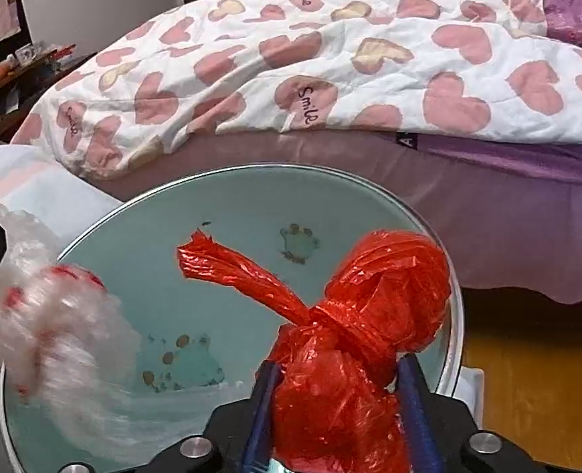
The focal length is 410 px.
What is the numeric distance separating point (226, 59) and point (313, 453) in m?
0.739

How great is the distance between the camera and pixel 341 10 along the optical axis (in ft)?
3.056

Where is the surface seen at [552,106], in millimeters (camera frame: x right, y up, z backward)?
(387, 207, -513)

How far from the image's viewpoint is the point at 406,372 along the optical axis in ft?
0.339

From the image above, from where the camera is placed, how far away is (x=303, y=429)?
0.317 feet

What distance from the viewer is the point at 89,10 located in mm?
2568

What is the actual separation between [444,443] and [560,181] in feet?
2.023

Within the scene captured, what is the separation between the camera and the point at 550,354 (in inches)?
29.08

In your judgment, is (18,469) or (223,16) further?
(223,16)

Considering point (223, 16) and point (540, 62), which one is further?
point (223, 16)

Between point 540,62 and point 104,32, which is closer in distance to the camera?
point 540,62

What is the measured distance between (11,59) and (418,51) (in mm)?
2149

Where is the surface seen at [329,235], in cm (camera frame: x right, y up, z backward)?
(2.4, 0.0, -25.8)

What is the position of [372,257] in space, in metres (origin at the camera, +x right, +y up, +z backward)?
(0.025, -0.007, -0.128)

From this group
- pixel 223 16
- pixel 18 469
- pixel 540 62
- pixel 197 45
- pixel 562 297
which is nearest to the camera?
pixel 18 469

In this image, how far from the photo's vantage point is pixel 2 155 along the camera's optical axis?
1.179ft

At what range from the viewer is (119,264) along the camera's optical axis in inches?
9.83

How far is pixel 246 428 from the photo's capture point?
0.275ft

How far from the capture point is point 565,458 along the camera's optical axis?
55.9 cm

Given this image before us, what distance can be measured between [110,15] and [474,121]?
3.318 metres

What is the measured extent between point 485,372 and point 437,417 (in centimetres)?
79.0

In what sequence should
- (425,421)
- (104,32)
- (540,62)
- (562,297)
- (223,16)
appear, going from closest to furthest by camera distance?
(425,421) < (540,62) < (562,297) < (223,16) < (104,32)

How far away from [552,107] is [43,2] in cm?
300.8
